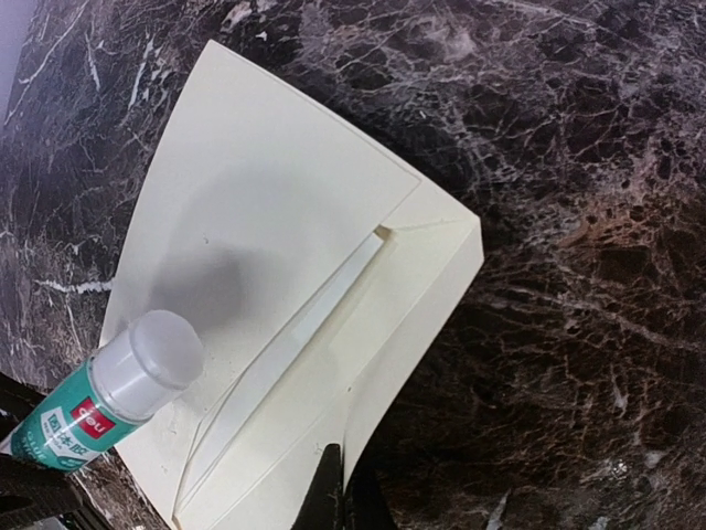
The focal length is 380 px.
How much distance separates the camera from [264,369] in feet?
0.373

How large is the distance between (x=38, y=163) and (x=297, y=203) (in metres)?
0.294

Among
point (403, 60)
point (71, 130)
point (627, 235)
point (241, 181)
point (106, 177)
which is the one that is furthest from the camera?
point (71, 130)

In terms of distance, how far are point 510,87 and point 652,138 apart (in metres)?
0.039

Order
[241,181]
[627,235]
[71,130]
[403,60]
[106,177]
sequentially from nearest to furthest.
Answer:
[627,235] < [403,60] < [241,181] < [106,177] < [71,130]

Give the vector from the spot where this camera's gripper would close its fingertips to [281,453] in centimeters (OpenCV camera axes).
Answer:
(-2.0, 1.0, 2.0)

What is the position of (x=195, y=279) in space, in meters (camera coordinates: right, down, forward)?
(-0.053, 0.005, 0.129)

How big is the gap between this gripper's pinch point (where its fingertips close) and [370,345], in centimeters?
3.2

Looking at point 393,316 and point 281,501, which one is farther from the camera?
point 281,501

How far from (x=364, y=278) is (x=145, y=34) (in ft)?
0.601

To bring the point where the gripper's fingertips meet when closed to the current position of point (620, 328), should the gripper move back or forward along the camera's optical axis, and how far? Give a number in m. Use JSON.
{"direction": "back", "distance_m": 0.021}

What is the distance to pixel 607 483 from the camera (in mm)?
72

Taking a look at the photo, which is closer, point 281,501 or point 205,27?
point 281,501

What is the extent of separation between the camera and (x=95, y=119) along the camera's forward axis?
7.27 inches

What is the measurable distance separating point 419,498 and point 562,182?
96mm

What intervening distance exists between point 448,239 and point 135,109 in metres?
0.166

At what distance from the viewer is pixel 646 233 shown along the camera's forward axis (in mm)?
69

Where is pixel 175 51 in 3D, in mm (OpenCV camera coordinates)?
(-78, -100, 145)

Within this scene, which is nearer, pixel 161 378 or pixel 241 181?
pixel 161 378

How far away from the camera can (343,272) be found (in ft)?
0.325

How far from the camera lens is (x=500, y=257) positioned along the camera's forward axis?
87mm

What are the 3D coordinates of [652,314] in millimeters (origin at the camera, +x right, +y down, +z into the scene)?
(74, 12, 68)

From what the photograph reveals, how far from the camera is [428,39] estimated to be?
0.092 metres

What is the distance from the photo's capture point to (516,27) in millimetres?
80

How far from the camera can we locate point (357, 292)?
9.8 cm

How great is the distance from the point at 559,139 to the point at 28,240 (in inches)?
14.91

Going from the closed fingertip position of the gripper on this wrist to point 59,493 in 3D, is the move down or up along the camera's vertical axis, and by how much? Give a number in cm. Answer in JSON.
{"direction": "down", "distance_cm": 1.7}
